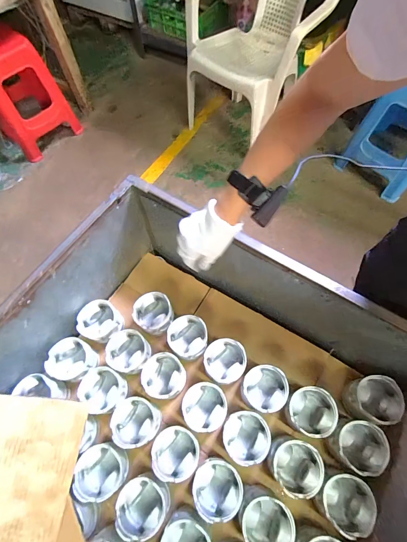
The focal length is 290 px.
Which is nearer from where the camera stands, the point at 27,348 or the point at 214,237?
the point at 214,237

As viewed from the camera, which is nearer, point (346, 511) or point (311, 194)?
point (346, 511)

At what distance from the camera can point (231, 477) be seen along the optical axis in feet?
1.883

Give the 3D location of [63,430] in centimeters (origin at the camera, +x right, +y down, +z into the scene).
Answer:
(-25.7, 29.1, 52.4)

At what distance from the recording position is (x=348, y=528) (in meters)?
0.527

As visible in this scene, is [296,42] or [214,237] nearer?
[214,237]

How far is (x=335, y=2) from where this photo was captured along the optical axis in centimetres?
107.5

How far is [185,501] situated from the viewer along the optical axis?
58.6 cm

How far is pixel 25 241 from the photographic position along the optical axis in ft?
4.591

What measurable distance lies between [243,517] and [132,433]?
0.264 meters

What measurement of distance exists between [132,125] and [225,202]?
0.789 metres

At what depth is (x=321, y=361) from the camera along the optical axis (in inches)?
27.24

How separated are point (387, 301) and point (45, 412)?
670 mm

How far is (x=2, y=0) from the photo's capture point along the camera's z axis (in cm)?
102.3

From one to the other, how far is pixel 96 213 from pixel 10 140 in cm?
138.8

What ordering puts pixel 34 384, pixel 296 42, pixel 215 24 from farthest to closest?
pixel 215 24 → pixel 296 42 → pixel 34 384

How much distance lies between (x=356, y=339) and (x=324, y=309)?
10.8 centimetres

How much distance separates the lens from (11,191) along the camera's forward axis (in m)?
1.396

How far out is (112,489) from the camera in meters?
0.540

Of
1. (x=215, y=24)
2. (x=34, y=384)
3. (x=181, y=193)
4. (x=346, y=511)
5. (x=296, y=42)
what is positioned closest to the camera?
(x=346, y=511)

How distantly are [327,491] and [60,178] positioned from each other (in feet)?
5.251

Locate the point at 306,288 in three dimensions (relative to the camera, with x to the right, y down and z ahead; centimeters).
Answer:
(19.4, 3.2, 54.7)

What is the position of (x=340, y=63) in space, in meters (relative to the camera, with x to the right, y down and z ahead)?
(0.160, -0.243, 0.332)
